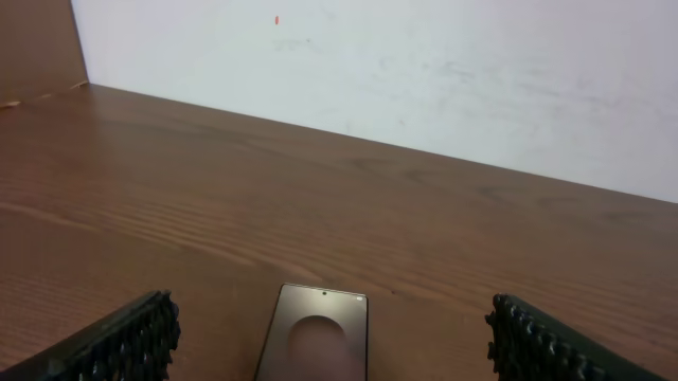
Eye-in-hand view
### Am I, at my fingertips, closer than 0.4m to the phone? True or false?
True.

